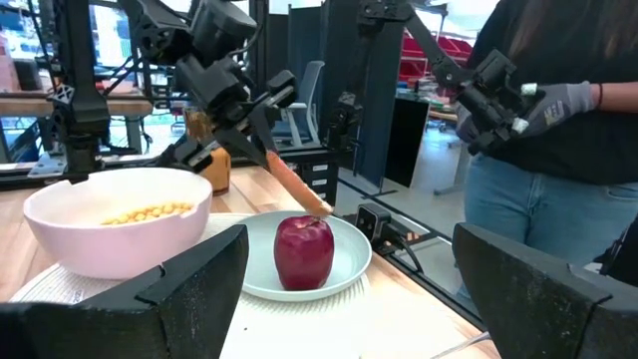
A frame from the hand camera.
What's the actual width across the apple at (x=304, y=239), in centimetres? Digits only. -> 6.2
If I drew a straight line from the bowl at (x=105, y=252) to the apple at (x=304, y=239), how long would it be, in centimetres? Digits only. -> 19.3
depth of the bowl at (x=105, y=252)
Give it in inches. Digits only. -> 12.2
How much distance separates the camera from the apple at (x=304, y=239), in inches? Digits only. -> 12.8
